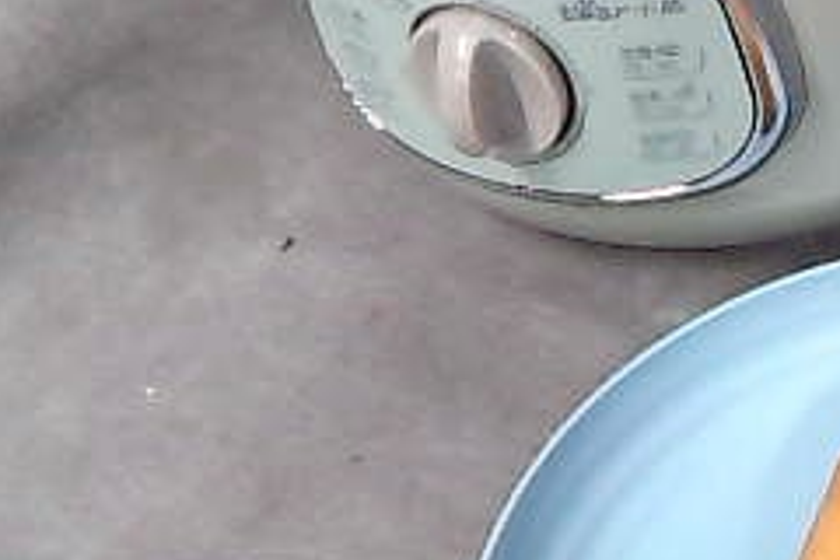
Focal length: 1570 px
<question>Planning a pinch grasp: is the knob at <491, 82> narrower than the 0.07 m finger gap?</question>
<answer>Yes</answer>
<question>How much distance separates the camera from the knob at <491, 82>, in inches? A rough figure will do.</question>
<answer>About 13 in</answer>
